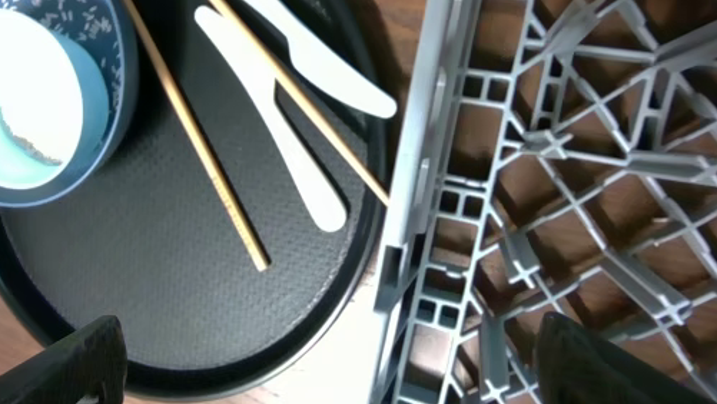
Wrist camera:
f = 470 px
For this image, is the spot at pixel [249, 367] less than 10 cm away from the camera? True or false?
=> false
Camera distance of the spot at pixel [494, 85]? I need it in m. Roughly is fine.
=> 0.27
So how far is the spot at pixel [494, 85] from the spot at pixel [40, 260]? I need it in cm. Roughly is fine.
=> 38
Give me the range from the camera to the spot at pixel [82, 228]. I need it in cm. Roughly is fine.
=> 36
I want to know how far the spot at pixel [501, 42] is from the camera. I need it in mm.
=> 271
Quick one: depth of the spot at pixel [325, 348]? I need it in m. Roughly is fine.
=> 0.32
